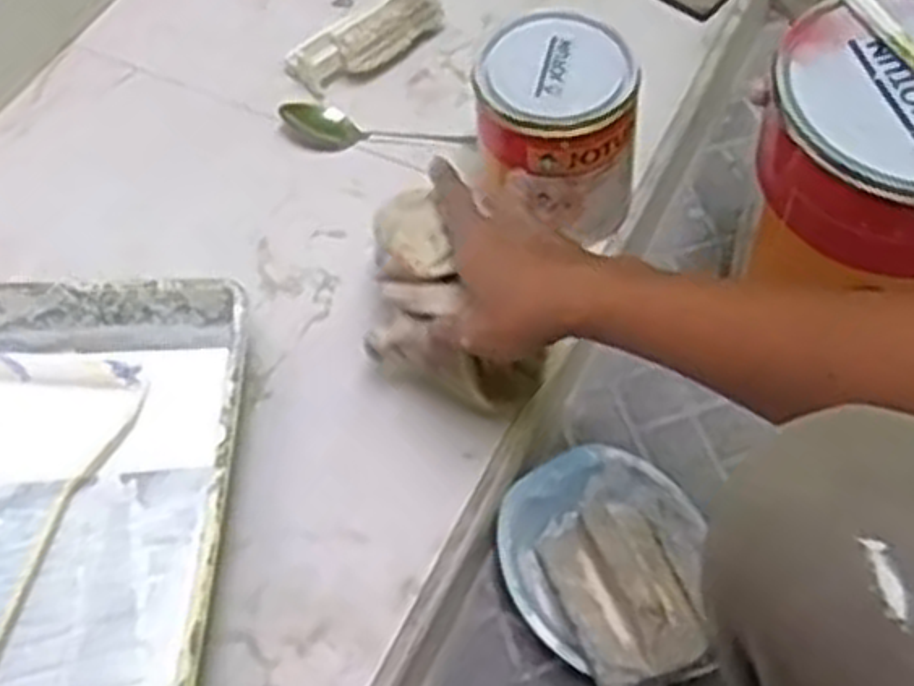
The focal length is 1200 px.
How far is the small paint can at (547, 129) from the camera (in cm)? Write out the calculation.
Edge pixels: (570, 11), (572, 240)
True span ≈ 15.9 cm
Apparent span = √((572 − 570)² + (240 − 11)²) = 229 px
Distance from the camera = focal length × true span / apparent span = 1200 × 15.9 / 229 = 83.3 cm
